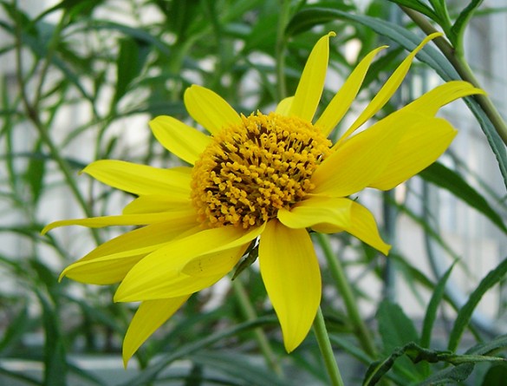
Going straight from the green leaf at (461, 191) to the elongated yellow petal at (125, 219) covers 76 millimeters.
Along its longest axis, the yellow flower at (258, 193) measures 79 millimeters.
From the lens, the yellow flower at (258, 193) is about 190 millimeters away.
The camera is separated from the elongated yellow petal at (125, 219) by 190 millimeters.
